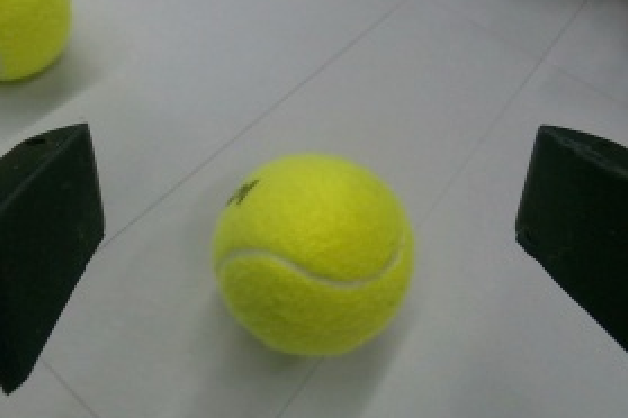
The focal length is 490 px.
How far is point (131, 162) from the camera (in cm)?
21.6
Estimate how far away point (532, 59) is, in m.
0.305
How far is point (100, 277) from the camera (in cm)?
18.4
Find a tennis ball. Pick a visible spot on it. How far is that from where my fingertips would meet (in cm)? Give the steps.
Where the fingertips would meet: at (300, 169), depth ≈ 10.8 cm
Tennis ball: at (314, 241), depth ≈ 13.5 cm
Ahead = object depth - fingertip depth = 13.5 - 10.8 = 2.7 cm
Right of the fingertips ≈ 0.5 cm
Down from the fingertips ≈ 1.9 cm
Straight-line distance = √(ahead² + right² + down²) = √(2.7² + 0.5² + 1.9²) = 3.3 cm
